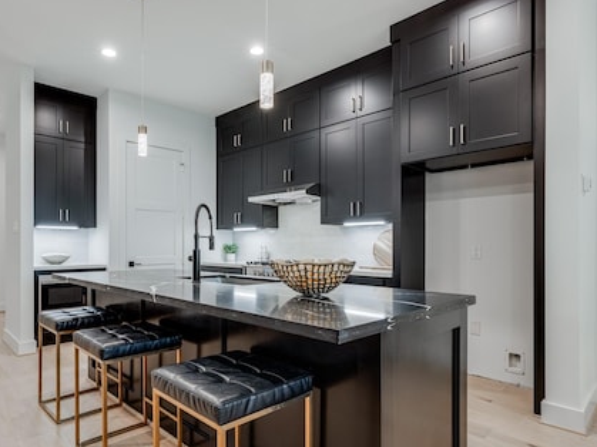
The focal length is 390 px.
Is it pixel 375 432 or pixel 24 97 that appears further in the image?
pixel 24 97

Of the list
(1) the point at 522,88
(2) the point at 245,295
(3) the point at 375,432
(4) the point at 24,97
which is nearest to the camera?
(3) the point at 375,432

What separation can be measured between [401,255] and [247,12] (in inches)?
91.3

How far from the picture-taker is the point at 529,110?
2.81 meters

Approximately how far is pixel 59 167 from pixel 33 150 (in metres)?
0.42

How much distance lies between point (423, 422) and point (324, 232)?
127 inches

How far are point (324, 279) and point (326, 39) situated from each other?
279cm

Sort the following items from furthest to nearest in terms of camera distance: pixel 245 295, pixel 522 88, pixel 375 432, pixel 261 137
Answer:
1. pixel 261 137
2. pixel 522 88
3. pixel 245 295
4. pixel 375 432

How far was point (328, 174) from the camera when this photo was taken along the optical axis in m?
4.21

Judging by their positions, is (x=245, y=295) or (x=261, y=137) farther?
(x=261, y=137)

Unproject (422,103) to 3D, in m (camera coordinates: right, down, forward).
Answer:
(0.93, -0.92, 3.28)

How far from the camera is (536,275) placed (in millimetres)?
2735

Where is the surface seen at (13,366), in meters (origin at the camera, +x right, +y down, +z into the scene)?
(-2.60, 1.31, 3.13)

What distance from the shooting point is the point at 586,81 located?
2.84m

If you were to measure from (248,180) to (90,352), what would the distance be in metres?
3.51

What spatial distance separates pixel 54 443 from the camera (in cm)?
191

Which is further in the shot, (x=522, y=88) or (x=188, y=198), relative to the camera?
(x=188, y=198)

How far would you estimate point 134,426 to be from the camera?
211 cm

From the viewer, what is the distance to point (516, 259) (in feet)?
10.8

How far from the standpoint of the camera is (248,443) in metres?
1.69

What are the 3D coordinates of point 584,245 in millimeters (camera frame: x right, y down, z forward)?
(1750, 153, 2730)

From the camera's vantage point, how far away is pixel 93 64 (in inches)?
149

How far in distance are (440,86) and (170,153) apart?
10.7 ft
